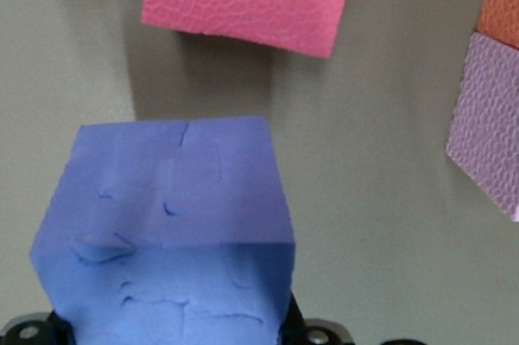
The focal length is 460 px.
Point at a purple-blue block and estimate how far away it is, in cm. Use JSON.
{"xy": [164, 249], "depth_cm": 10.9}
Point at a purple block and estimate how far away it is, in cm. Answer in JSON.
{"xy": [518, 139], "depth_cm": 16.9}
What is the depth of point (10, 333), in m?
0.114
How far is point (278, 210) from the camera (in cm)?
11.6
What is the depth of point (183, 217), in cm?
11.5
